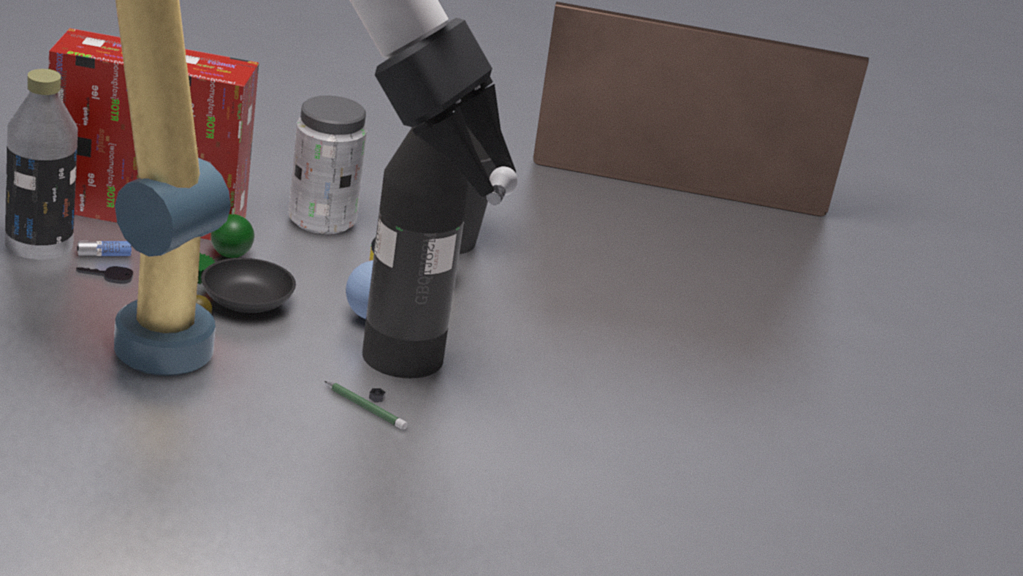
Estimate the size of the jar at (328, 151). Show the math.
Real size ≈ 13.9 cm
Edges: (321, 233), (334, 96)
Apparent size = √((334 − 321)² + (233 − 96)²) = 138 px
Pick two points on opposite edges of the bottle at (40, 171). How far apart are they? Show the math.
Real size ≈ 18.4 cm
Edges: (39, 259), (43, 69)
Apparent size = √((43 − 39)² + (259 − 69)²) = 190 px
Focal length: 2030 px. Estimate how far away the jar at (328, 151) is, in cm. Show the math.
Distance = focal length × real size ÷ apparent size = 2030 × 13.9 ÷ 138 = 204.5 cm
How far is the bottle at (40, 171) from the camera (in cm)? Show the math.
Distance = focal length × real size ÷ apparent size = 2030 × 18.4 ÷ 190 = 196.6 cm
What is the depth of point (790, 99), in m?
2.169
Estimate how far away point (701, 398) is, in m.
1.889
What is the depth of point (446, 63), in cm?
151.0
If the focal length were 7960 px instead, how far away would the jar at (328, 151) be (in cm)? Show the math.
Distance = focal length × real size ÷ apparent size = 7960 × 13.9 ÷ 138 = 801.8 cm
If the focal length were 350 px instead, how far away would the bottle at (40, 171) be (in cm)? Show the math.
Distance = focal length × real size ÷ apparent size = 350 × 18.4 ÷ 190 = 33.9 cm
